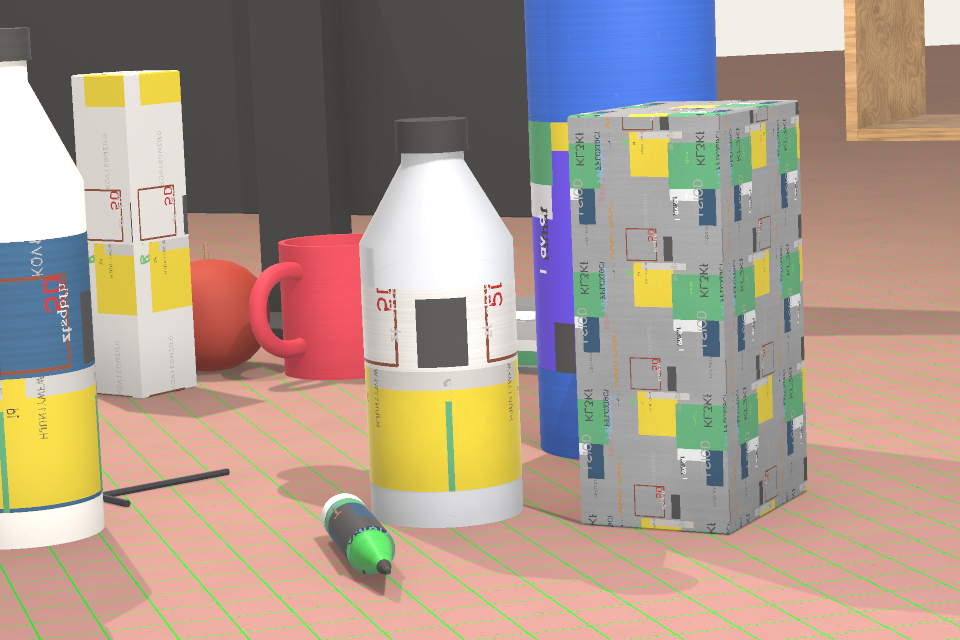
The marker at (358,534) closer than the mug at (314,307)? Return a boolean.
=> True
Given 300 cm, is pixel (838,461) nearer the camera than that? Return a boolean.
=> True
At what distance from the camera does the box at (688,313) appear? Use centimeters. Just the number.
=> 100
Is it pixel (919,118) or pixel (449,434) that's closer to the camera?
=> pixel (449,434)
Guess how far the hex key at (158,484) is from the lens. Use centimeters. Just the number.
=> 115
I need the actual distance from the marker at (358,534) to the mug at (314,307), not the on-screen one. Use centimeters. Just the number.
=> 48
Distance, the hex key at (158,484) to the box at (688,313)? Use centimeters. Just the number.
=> 28
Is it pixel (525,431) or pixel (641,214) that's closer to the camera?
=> pixel (641,214)
